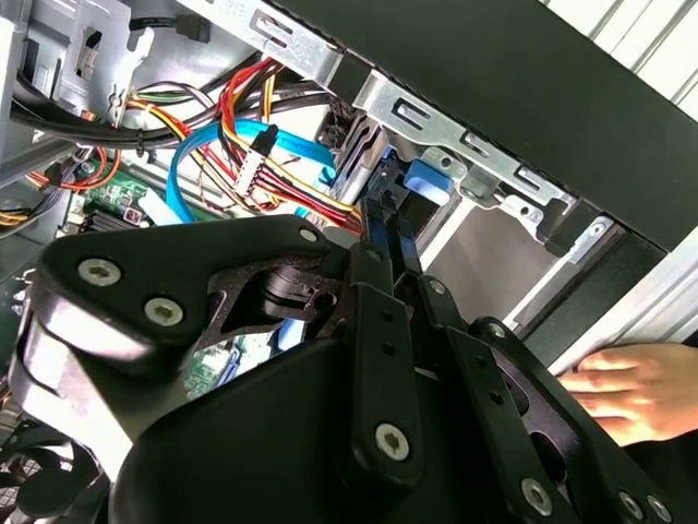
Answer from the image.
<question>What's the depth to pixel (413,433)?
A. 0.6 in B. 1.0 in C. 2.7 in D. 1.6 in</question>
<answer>C. 2.7 in</answer>
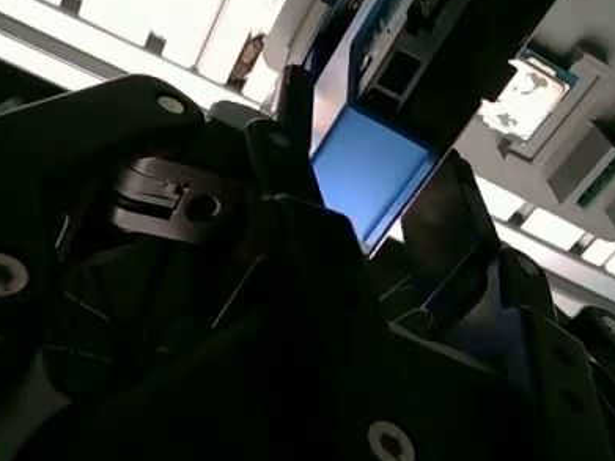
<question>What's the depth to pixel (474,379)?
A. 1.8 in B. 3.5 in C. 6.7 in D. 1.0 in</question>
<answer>B. 3.5 in</answer>
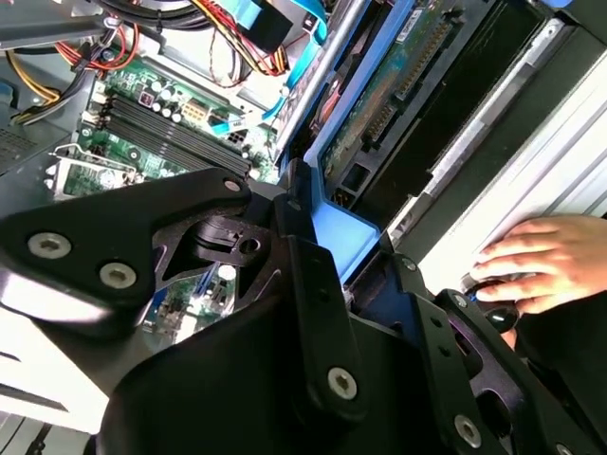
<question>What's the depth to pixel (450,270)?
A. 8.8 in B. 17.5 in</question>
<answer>B. 17.5 in</answer>
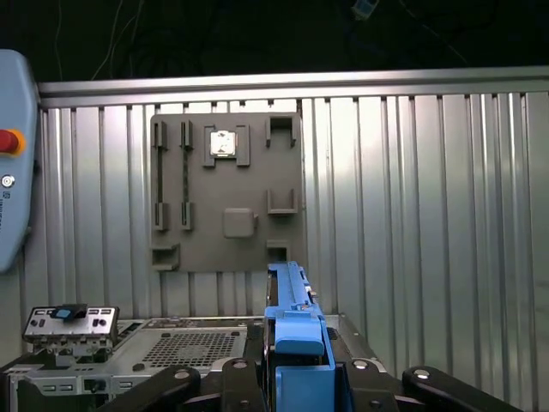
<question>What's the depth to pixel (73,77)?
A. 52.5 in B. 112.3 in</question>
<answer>A. 52.5 in</answer>
